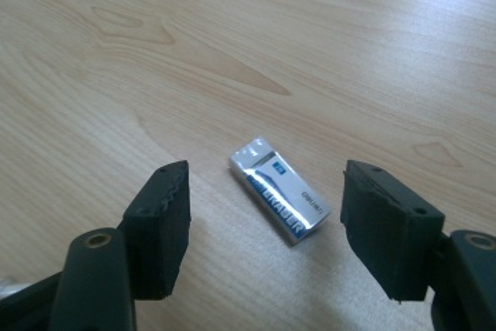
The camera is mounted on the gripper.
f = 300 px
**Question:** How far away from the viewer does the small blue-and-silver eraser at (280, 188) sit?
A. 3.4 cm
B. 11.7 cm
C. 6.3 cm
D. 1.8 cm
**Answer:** B. 11.7 cm

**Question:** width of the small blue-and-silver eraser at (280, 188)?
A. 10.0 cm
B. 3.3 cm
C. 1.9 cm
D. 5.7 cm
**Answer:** C. 1.9 cm

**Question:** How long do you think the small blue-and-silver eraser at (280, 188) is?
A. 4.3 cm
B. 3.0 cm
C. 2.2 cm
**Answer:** A. 4.3 cm

